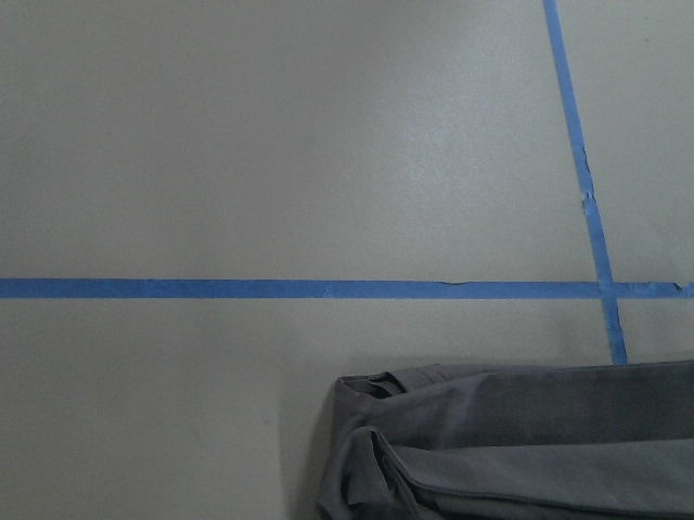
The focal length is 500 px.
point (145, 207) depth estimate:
271 millimeters
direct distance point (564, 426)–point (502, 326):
61 millimeters
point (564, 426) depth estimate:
272 millimeters
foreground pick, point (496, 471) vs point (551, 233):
point (496, 471)
